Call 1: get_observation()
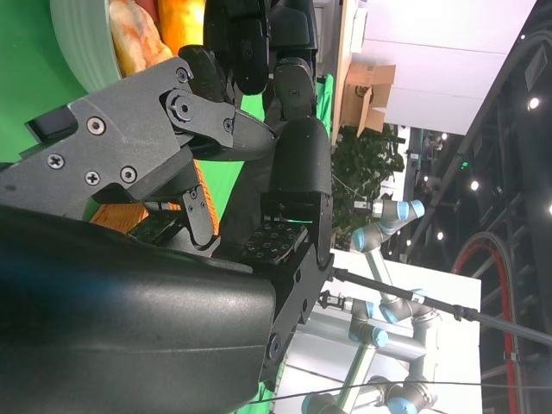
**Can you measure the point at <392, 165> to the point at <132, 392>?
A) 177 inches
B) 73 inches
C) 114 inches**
A) 177 inches

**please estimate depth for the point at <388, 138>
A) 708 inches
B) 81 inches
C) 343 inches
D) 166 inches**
D) 166 inches

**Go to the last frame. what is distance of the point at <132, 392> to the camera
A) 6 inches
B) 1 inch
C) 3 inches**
C) 3 inches

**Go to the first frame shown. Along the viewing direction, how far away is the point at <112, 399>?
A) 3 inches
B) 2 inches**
A) 3 inches

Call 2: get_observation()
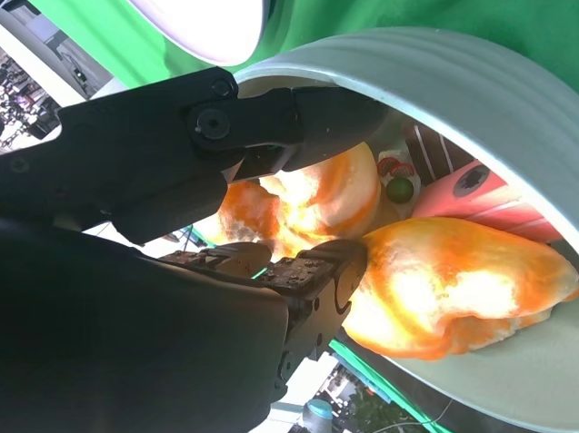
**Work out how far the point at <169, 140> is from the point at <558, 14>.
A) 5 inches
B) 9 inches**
A) 5 inches

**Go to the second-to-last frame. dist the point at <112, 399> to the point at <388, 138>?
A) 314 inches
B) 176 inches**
B) 176 inches

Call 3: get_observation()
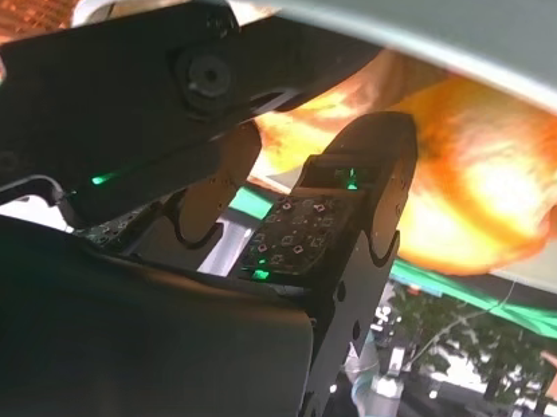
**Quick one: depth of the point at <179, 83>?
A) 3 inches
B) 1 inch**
A) 3 inches

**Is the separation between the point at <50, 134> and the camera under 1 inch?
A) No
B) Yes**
A) No

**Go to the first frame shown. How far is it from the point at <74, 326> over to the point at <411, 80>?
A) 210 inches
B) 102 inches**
B) 102 inches

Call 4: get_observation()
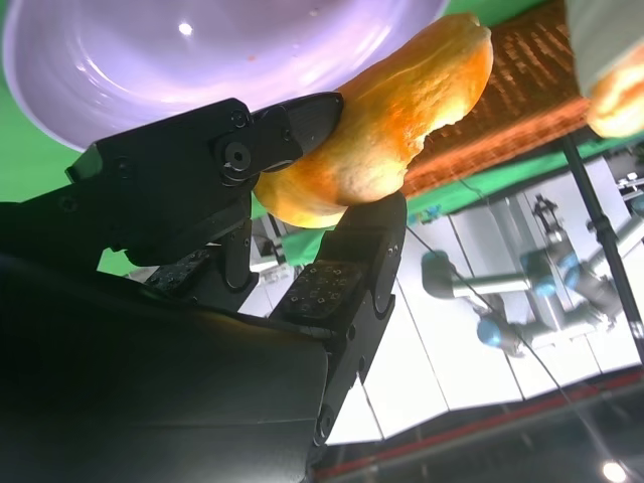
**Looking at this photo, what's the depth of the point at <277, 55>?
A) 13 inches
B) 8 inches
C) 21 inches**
B) 8 inches

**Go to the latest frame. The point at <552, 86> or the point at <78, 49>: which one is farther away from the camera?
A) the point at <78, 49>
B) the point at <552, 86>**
B) the point at <552, 86>

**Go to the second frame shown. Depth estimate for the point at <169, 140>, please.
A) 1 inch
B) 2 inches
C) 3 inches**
C) 3 inches

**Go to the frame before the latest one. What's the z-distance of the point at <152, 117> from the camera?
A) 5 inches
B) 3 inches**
B) 3 inches

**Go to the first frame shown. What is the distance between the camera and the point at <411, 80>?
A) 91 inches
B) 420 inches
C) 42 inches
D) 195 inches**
A) 91 inches

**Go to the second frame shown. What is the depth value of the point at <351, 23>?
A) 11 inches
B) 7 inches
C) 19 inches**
B) 7 inches

